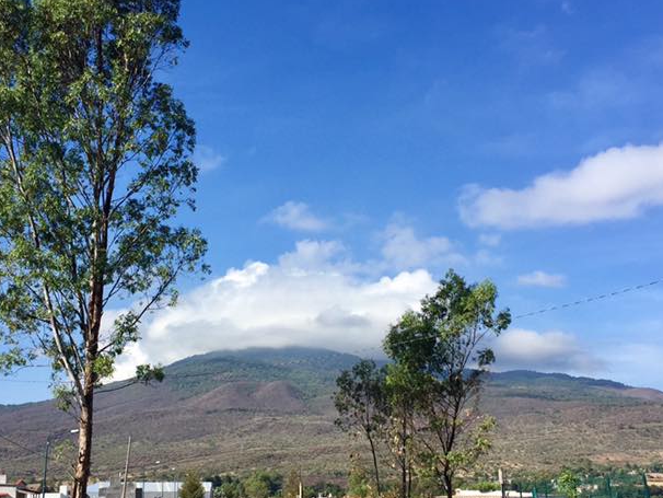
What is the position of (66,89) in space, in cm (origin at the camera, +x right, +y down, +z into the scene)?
(-954, -574, 2712)

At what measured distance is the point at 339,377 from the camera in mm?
35329

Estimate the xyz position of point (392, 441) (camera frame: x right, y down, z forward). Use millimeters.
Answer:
(2585, 8267, 32724)

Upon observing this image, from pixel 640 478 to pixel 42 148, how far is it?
21853 millimetres

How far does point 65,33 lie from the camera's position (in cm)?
2654

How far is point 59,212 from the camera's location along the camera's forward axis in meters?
25.0

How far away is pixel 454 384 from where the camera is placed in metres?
31.1

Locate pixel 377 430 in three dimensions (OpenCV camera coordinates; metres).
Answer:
(2.04, 8.05, 33.76)

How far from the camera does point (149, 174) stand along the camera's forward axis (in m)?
27.2

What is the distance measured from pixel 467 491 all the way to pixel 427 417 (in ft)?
134

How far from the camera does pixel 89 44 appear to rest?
27520 millimetres

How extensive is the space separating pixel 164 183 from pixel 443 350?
1307cm

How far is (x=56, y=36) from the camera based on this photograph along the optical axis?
26298mm

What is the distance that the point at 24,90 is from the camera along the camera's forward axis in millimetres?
25481

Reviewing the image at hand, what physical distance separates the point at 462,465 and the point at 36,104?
67.8 feet

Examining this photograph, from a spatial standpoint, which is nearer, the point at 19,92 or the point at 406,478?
the point at 19,92

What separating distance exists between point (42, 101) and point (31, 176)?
2.91 meters

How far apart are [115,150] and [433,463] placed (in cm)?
1727

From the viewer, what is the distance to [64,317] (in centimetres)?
2601

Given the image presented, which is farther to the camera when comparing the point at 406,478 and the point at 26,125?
the point at 406,478

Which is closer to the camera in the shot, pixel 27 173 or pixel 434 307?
pixel 27 173
